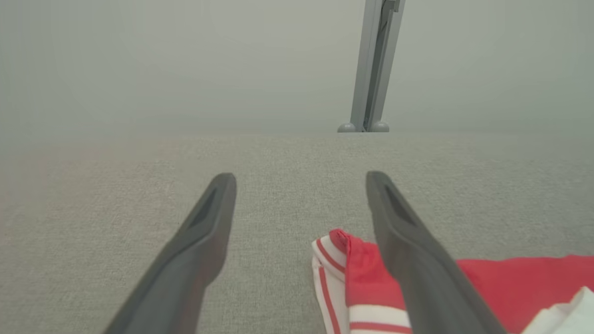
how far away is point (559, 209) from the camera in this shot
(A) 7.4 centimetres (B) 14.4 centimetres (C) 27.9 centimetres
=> (C)
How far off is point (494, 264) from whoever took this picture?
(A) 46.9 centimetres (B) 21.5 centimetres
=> (B)
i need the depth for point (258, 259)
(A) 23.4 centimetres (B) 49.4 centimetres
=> (A)
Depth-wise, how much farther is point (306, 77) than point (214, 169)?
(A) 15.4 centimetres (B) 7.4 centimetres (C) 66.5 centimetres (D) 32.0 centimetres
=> (D)
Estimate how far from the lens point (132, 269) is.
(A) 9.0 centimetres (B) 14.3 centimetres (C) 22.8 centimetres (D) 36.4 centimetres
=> (C)
